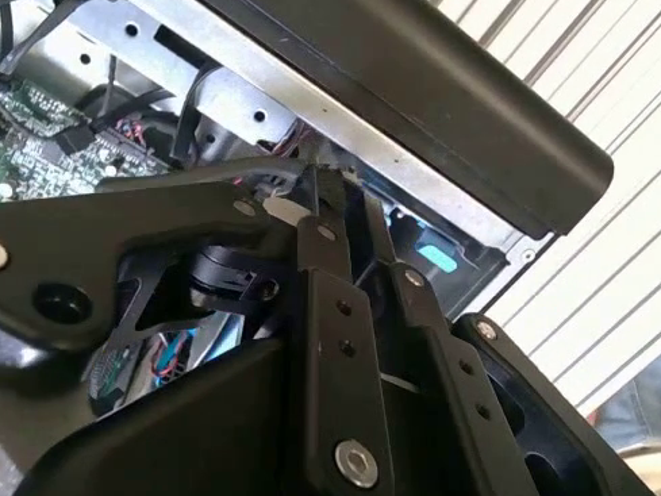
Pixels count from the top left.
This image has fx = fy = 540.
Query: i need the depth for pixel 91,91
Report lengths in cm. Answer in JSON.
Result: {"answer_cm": 30.5}
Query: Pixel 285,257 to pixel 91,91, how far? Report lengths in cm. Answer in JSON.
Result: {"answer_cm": 25.1}
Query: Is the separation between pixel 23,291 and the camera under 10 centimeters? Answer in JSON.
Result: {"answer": true}
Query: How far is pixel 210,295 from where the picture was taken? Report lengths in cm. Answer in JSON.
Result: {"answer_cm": 10.9}
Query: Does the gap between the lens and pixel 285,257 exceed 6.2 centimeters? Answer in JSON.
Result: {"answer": true}
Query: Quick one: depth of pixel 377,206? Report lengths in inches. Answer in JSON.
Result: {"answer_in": 6.2}
